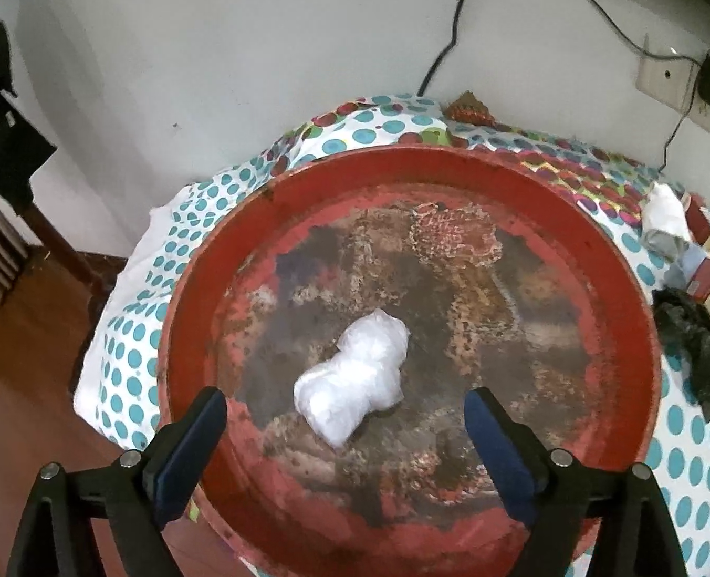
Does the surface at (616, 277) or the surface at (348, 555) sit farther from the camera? surface at (616, 277)
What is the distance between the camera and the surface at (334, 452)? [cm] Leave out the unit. 16.5
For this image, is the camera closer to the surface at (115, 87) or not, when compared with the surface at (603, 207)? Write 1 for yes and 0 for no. 0
